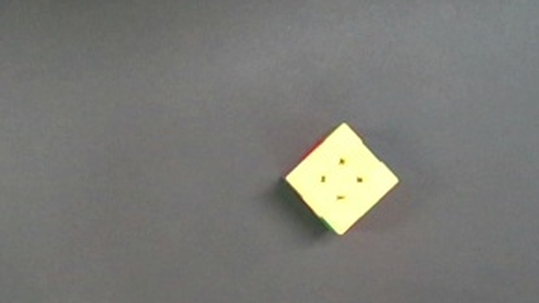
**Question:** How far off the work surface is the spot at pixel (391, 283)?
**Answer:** 0 mm

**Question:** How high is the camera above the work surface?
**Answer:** 558 mm

